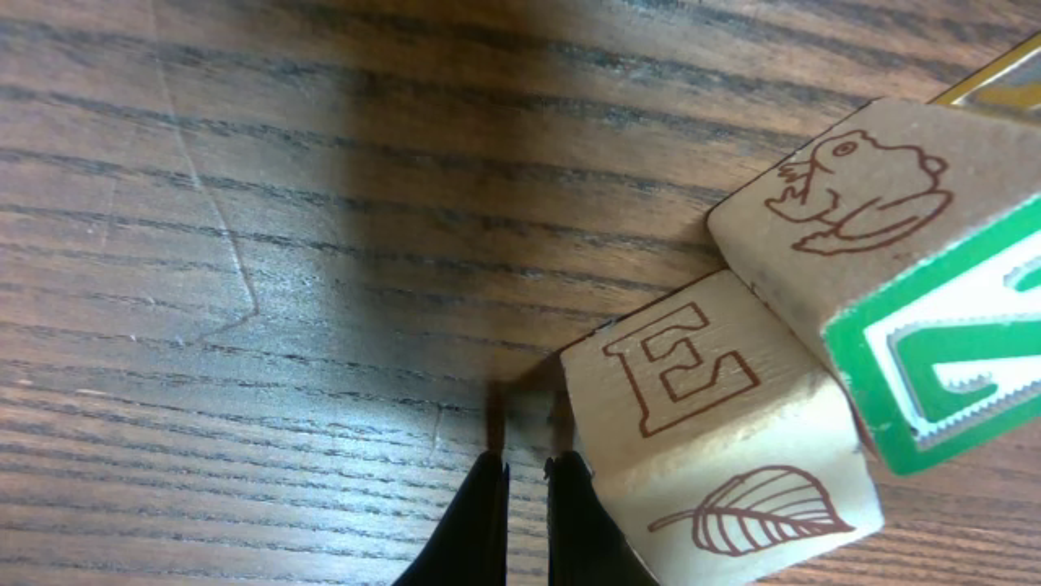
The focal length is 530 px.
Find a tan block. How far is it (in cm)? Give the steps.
Position in the image: (736, 489)
Endpoints: (593, 485), (837, 385)
Span in pixels = √((837 − 593)² + (485 − 385)²) = 264 px
Real span ≈ 3.1 cm
Distance from the camera = focal length × real span / span in pixels = 530 × 3.1 / 264 = 6.2 cm
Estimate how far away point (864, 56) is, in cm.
7.0
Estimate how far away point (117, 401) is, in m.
0.086
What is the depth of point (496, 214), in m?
0.076
